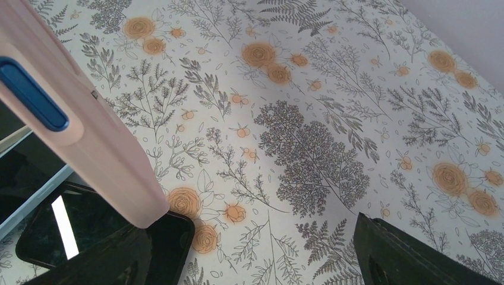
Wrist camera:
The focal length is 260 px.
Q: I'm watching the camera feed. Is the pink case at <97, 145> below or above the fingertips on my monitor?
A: above
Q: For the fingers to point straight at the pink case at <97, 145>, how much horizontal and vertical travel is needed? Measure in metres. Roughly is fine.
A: left by 0.04m, then up by 0.04m
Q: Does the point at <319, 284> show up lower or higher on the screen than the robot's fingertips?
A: lower
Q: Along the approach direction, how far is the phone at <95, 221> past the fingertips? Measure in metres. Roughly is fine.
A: approximately 0.11m
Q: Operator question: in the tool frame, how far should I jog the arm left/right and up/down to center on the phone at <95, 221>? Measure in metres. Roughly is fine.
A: left by 0.16m, then down by 0.10m
